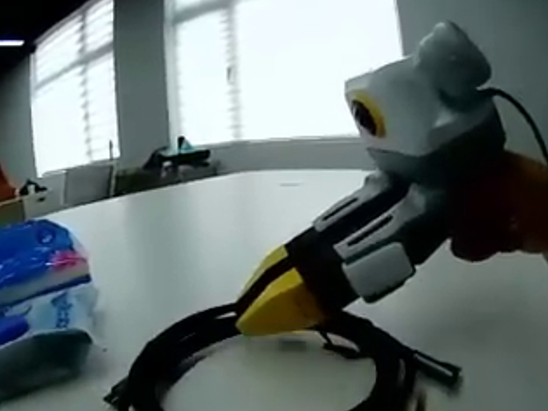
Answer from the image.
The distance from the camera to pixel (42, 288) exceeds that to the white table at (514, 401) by 14.1 centimeters.
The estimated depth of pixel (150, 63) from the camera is 313.3 centimeters.
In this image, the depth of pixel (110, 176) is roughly 264.2 centimeters.
